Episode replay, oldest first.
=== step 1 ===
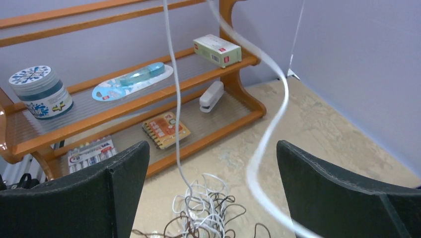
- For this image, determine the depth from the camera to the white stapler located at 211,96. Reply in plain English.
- Somewhere near 56.6 cm.
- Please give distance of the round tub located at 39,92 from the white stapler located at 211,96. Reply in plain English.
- Best guess: 35.2 cm.
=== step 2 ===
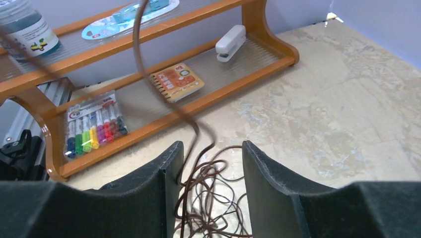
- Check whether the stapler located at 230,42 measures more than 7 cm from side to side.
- no
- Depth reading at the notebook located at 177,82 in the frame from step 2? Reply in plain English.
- About 43.4 cm.
